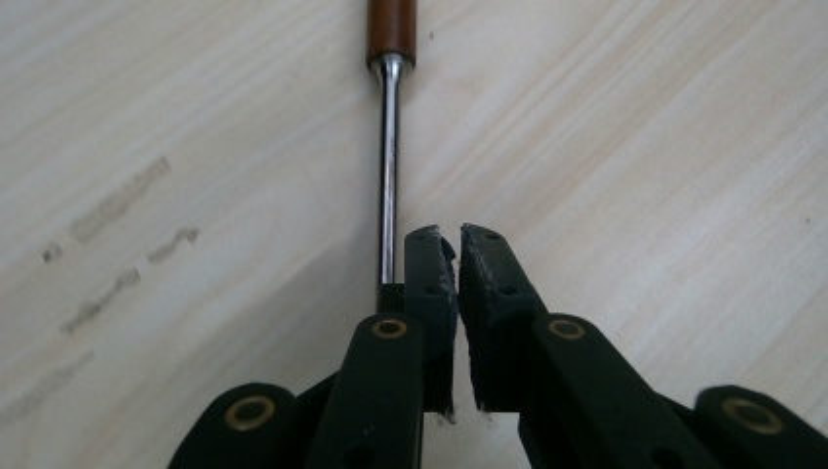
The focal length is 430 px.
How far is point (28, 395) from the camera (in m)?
0.133
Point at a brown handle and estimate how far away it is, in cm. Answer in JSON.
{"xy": [389, 24], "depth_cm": 14.5}
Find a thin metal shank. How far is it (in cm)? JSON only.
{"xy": [389, 65], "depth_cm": 14.6}
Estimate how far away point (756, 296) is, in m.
0.147
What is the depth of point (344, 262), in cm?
14.4
